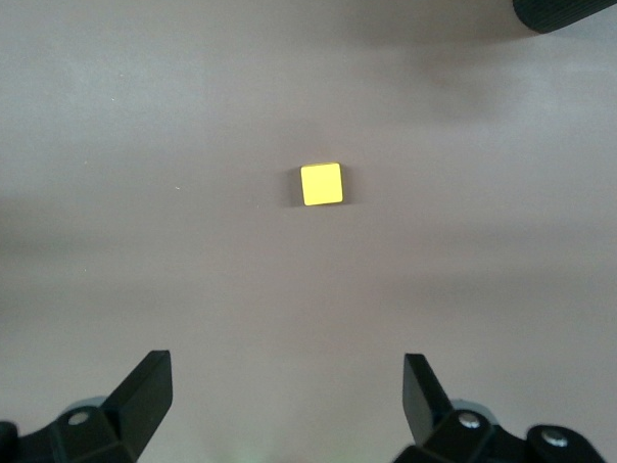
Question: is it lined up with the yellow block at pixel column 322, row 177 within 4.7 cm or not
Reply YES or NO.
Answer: NO

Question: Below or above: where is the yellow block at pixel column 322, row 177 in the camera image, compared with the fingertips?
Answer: above

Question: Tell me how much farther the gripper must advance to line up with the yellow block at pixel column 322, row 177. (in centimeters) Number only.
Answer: 35.1

